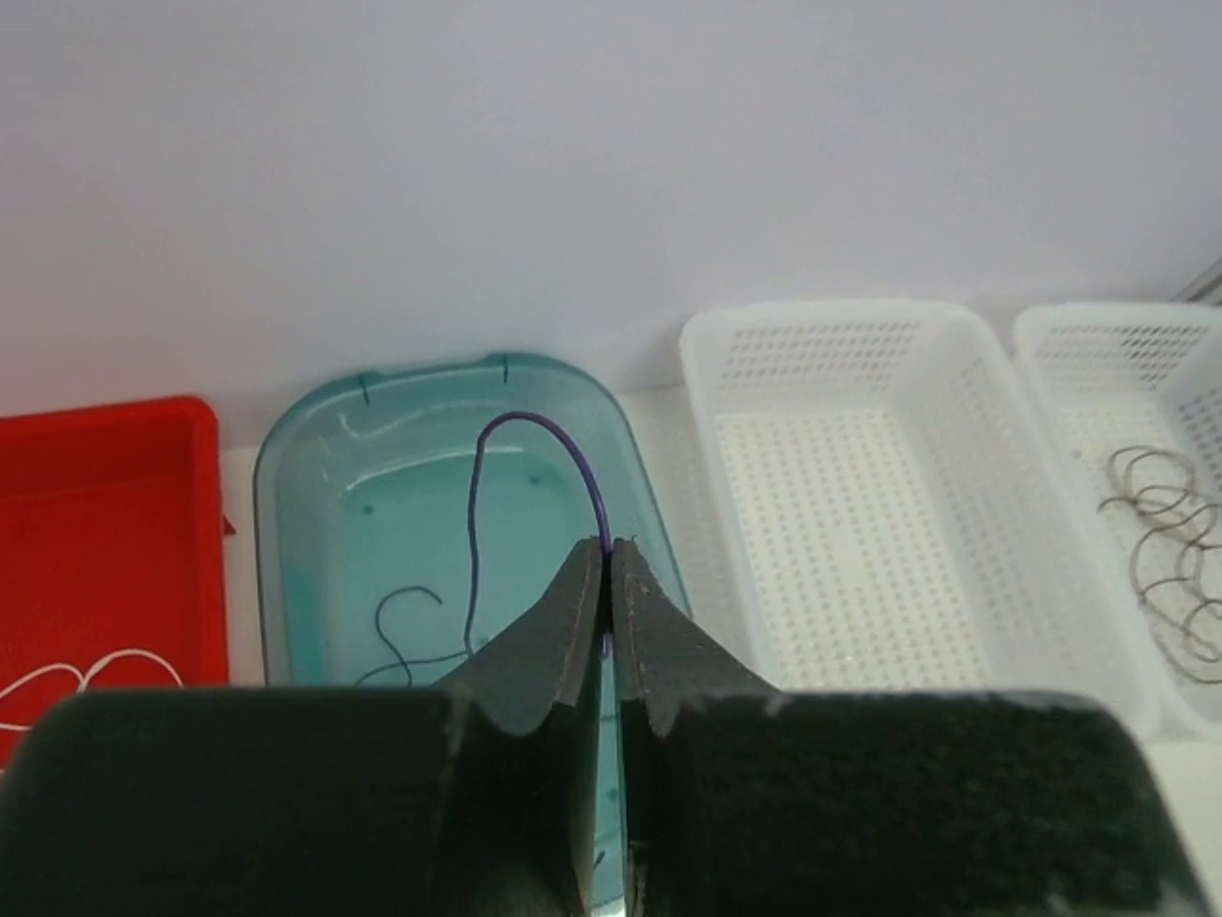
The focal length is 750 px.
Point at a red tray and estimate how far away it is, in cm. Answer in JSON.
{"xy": [111, 568], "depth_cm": 50.6}
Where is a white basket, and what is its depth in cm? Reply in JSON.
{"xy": [909, 543], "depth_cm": 61.4}
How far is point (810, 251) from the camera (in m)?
0.532
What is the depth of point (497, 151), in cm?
39.0
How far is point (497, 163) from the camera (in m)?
0.396
